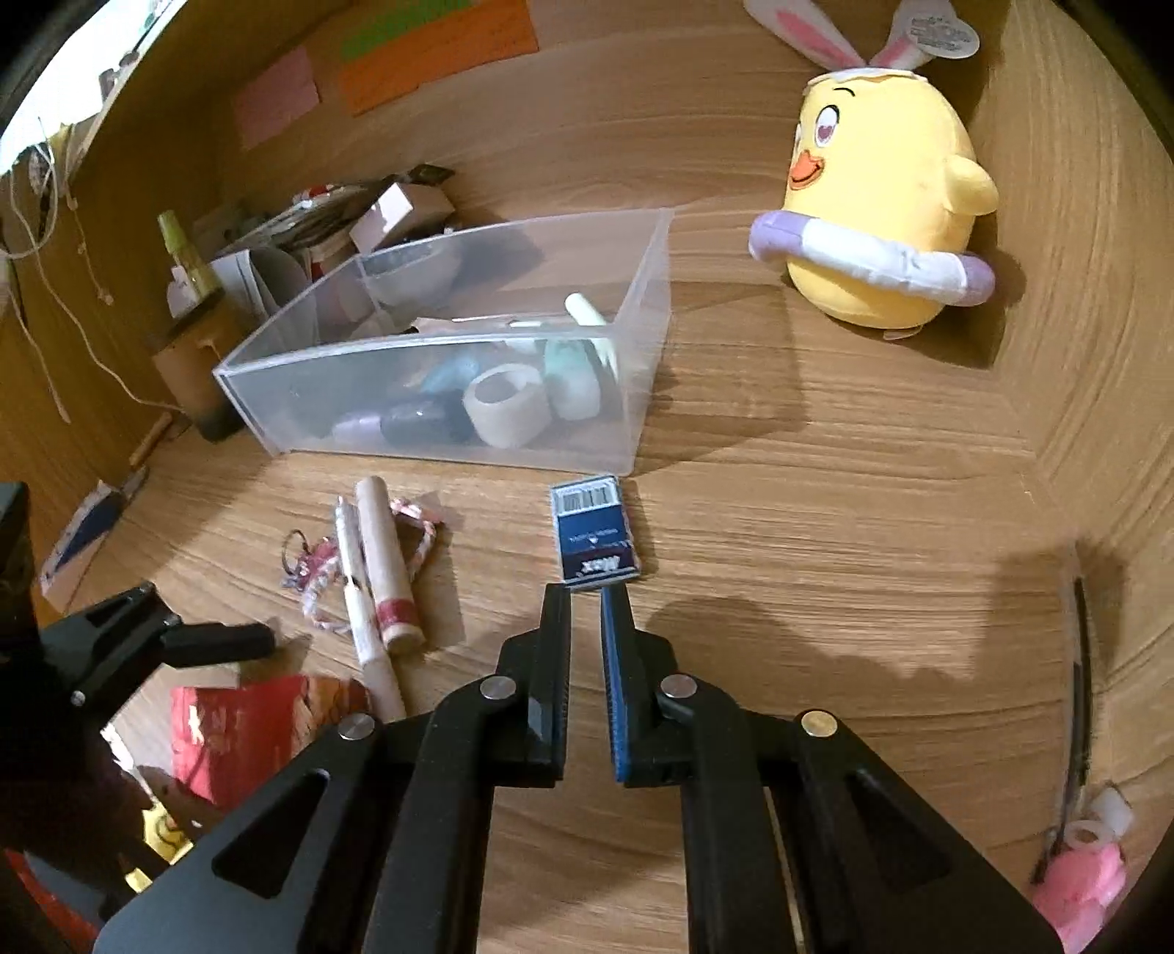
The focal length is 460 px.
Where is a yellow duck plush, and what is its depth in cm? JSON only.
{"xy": [880, 213], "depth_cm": 15.8}
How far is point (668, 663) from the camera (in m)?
0.089
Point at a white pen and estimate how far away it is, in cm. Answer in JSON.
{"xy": [360, 595], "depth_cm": 15.6}
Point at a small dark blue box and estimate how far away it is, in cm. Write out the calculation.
Location: (593, 531)
Edge pixels: (556, 538), (629, 525)
Apparent size = sqrt((629 - 556)^2 + (538 - 525)^2) = 74 px
Actual size ≈ 2.8 cm
Depth = focal length * actual size / apparent size = 460 * 2.8 / 74 = 17.4 cm
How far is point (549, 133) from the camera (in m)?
0.298
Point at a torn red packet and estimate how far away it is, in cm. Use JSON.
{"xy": [243, 726], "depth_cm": 9.9}
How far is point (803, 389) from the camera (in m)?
0.213
